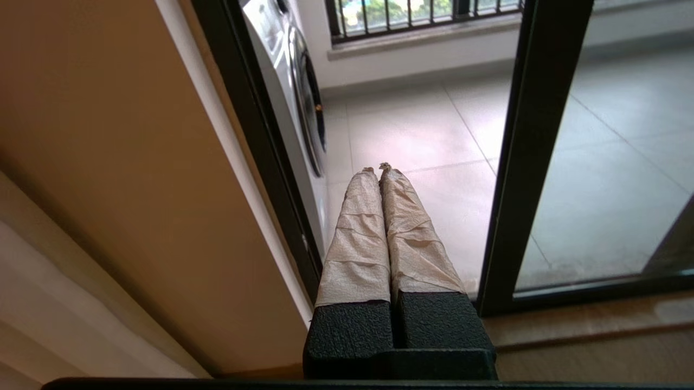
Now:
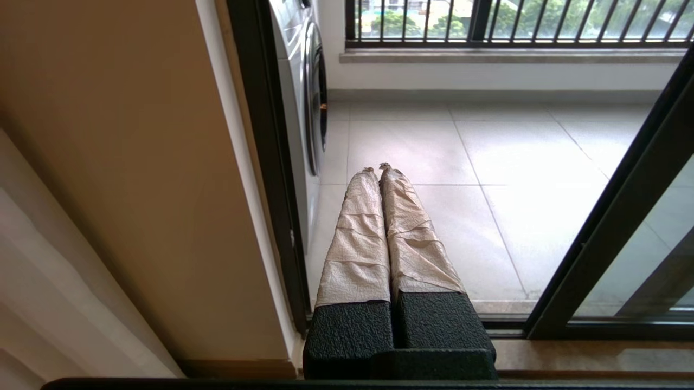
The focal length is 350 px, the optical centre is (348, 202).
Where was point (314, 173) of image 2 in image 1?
[319, 175]
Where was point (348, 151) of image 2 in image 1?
[350, 147]
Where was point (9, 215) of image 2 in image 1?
[31, 261]
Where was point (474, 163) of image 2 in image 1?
[477, 139]
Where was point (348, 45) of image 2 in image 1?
[334, 42]
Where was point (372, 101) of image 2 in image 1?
[367, 93]
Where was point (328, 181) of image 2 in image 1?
[334, 179]
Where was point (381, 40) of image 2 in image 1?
[367, 31]
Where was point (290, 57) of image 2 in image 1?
[276, 65]
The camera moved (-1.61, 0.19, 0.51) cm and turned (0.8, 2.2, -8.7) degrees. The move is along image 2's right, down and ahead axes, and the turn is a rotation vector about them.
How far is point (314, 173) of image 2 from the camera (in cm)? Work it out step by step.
Match in image 1: (319, 175)
Lens distortion: small
Corrected for the turn = (319, 175) rotated by (-0.8, -2.2, 8.7) degrees = (310, 175)
Shift in x = 310 - 314 = -4 px, too small to triangulate
Depth ≈ 117.5 cm
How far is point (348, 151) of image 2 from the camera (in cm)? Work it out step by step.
Match in image 1: (350, 147)
Lens distortion: small
Corrected for the turn = (350, 147) rotated by (-0.8, -2.2, 8.7) degrees = (345, 152)
Shift in x = 345 - 348 = -3 px, too small to triangulate
Depth ≈ 179.7 cm
